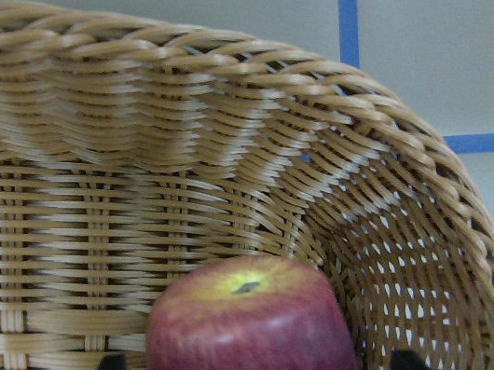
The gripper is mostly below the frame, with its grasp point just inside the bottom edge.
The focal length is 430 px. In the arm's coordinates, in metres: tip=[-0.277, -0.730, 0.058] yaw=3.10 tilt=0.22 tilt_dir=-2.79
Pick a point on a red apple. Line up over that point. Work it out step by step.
Red apple: at (249, 340)
Spot straight below the gripper: (255, 362)
Error right in the picture ≈ -0.007 m
Error up in the picture ≈ 0.015 m
Picture right, in the arm's axes = (cos(yaw), sin(yaw)) = (cos(3.10), sin(3.10)) = (-0.999, 0.042)
Picture up, in the arm's axes = (-sin(yaw), cos(yaw)) = (-0.042, -0.999)
Move = error right × picture right + error up × picture up = -0.007 × (-0.999, 0.042) + 0.015 × (-0.042, -0.999) = (0.006, -0.015) m
New position = tip + move = (-0.277, -0.730) + (0.006, -0.015) = (-0.271, -0.745) m
Distance to move = √(0.006² + (-0.015)²) = 0.016 m
Lined up before the move (within 0.02 m)? 0.016 < 0.02, so yes
